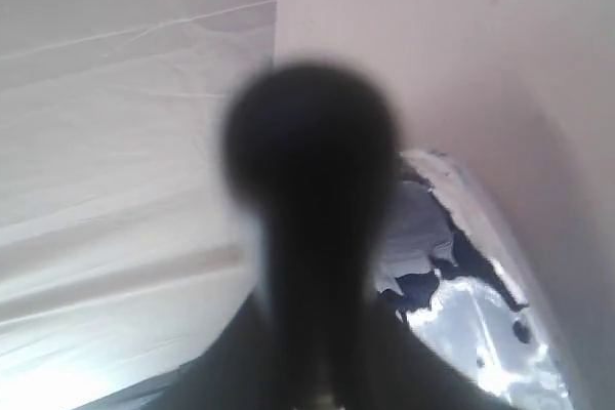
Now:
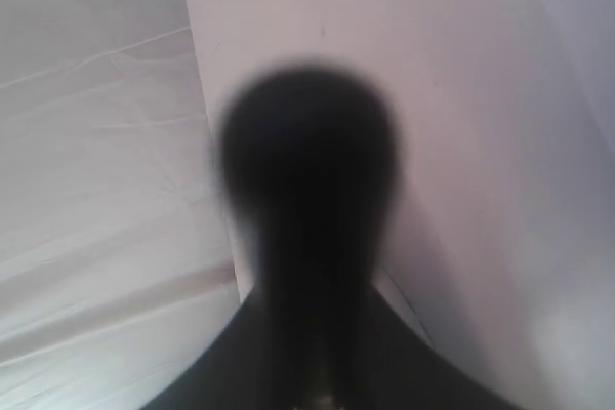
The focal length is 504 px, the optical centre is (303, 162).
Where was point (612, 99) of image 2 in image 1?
out of view
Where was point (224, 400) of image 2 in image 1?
on the gripper
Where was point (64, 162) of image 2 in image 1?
[118, 123]
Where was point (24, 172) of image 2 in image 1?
[79, 128]
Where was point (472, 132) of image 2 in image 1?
out of view
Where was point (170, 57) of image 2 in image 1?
[239, 32]
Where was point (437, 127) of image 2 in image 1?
out of view
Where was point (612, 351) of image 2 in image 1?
out of view
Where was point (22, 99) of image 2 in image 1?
[92, 55]
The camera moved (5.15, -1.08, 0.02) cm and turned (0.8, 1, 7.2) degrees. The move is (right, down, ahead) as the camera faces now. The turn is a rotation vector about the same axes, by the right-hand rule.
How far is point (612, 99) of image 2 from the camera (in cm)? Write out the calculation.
Same point in image 1: out of view, so can't triangulate
Estimated depth ≈ 8.9 cm
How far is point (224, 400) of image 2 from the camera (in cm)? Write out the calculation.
Same point in image 1: it moves with the camera, so can't triangulate
Estimated depth ≈ 6.7 cm
